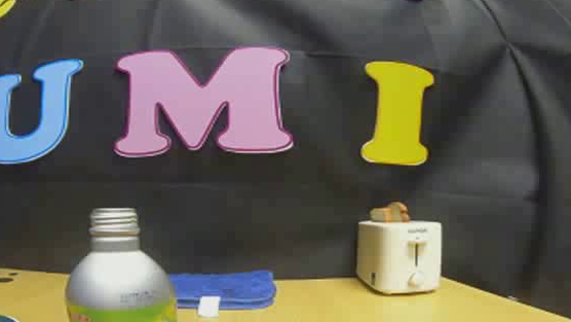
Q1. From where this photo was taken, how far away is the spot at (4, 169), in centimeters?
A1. I'd estimate 55.3 centimeters.

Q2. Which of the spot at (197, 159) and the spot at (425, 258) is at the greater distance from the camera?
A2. The farther one is the spot at (197, 159).

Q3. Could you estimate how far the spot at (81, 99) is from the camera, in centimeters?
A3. I'd estimate 58.8 centimeters.

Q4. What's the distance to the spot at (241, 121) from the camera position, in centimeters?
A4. About 63.3 centimeters from the camera.

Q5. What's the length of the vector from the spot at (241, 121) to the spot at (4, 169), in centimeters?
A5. Around 56.7 centimeters.

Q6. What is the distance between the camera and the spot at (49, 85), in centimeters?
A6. It's 56.9 centimeters away.

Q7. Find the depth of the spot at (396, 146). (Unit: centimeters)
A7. It's roughly 65.2 centimeters from the lens.

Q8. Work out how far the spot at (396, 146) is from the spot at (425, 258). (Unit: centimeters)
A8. Around 27.3 centimeters.

